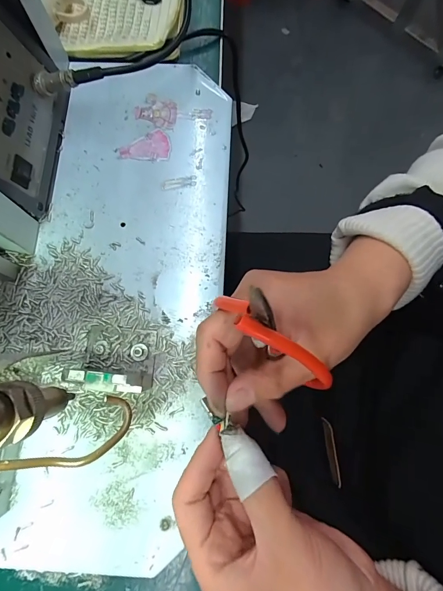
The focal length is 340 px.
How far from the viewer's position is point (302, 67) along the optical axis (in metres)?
1.20

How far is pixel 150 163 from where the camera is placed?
275 millimetres

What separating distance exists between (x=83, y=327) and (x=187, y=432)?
106mm

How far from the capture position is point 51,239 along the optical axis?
26.1 centimetres

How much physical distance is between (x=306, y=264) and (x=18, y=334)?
1.253ft

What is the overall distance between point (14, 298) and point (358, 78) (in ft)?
4.38

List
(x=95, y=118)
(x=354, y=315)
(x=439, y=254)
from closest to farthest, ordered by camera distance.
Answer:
(x=354, y=315) → (x=439, y=254) → (x=95, y=118)

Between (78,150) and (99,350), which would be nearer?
(99,350)

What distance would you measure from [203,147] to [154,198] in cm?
6.0

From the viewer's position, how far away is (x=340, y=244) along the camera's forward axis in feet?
0.90

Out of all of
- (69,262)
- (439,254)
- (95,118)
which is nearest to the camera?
(439,254)

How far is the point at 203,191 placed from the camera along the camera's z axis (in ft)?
0.89

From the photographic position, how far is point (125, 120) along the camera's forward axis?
285mm

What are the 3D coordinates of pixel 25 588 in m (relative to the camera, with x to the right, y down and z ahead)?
(-0.129, 0.192, 0.231)

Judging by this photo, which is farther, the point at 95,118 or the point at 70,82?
the point at 95,118

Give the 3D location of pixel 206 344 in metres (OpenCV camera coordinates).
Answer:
(-0.007, 0.023, 0.167)

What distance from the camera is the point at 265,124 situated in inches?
48.88

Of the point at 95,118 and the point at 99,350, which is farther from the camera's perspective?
the point at 95,118

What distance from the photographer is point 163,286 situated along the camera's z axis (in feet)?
0.84

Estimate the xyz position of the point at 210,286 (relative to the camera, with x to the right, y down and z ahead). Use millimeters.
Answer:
(-8, -7, 257)

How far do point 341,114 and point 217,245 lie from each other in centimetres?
121.0

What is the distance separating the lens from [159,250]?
0.26 m

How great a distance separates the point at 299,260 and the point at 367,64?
3.431 ft
